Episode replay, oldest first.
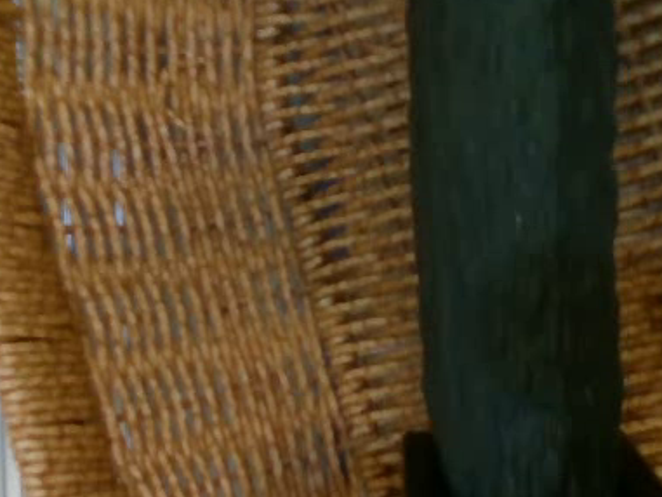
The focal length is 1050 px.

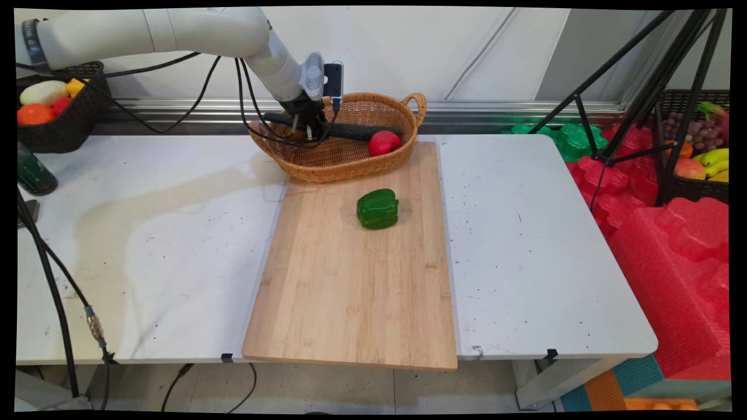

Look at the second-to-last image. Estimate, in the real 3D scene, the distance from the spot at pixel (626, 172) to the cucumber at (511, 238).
Around 0.099 metres.
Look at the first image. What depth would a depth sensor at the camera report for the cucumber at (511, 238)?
It's about 0.142 metres away.
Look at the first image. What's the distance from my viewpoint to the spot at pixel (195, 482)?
I'd say 0.242 metres.
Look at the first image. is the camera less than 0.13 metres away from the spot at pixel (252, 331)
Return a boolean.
false
